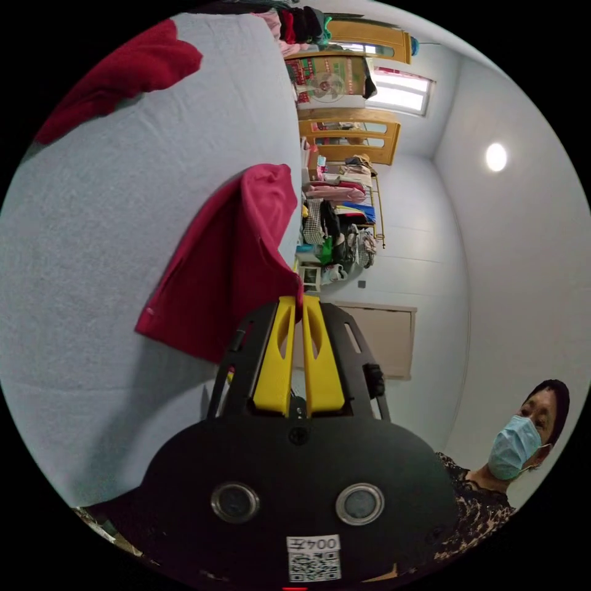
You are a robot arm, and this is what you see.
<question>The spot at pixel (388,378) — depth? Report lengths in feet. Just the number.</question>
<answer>6.4</answer>
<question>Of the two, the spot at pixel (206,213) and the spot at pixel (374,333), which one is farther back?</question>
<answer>spot at pixel (374,333)</answer>
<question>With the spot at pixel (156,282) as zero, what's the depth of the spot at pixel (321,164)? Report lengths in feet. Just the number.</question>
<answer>5.6</answer>
